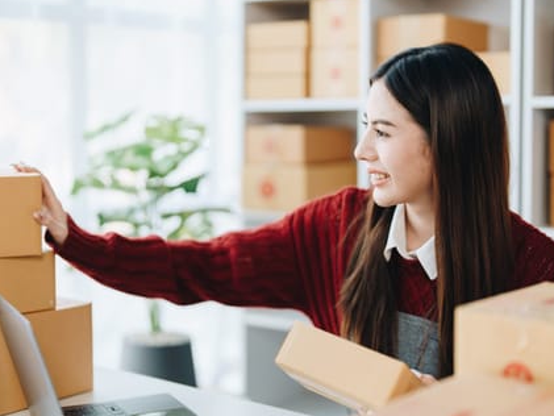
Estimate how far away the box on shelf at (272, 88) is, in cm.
302.0
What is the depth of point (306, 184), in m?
3.010
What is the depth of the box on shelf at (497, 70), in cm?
260.9
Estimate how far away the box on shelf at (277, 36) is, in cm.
300.0
